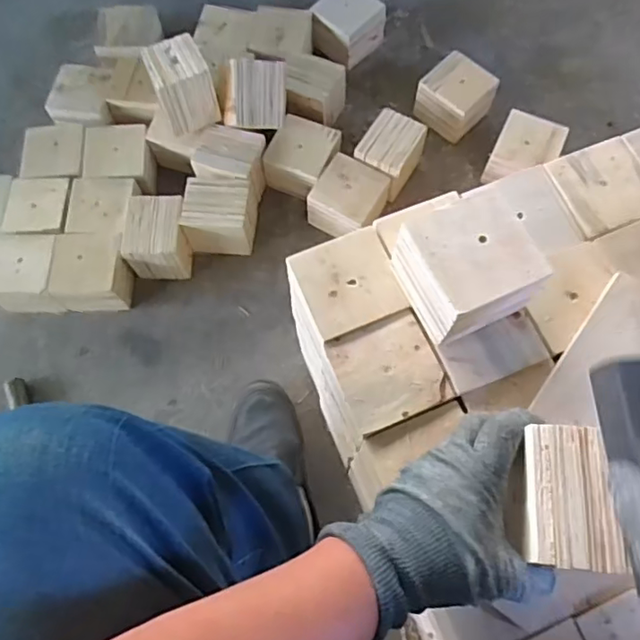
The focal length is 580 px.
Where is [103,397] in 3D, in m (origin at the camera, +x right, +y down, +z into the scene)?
(-0.312, 0.112, 0.839)

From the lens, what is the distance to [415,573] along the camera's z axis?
1.157 ft

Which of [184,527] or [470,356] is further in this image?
[470,356]

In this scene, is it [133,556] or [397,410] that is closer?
[133,556]

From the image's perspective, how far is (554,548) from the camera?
1.210 ft

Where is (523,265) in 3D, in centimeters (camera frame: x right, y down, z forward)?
(16.3, -4.3, 46.5)

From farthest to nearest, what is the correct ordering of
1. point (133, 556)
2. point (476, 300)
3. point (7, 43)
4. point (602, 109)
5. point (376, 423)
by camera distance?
point (7, 43) → point (602, 109) → point (376, 423) → point (476, 300) → point (133, 556)

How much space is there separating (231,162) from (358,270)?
1.350 feet

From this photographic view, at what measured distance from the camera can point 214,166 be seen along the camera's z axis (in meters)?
0.884

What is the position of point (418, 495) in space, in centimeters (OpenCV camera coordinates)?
(6.5, 11.5, 38.4)

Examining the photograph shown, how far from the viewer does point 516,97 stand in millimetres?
990

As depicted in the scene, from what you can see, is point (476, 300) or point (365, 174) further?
point (365, 174)

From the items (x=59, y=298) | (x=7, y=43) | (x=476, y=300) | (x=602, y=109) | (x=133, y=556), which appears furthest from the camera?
(x=7, y=43)

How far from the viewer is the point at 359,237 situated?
568mm

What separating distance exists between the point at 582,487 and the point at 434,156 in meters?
0.703

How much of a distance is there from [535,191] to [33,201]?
72.7 centimetres

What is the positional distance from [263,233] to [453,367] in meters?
0.501

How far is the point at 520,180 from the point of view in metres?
0.588

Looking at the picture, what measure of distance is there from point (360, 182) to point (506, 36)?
45.8cm

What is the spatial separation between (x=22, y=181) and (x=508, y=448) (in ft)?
2.790

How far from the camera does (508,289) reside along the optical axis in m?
0.458

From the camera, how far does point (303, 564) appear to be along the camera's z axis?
0.343 metres

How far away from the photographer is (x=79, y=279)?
85.3 cm
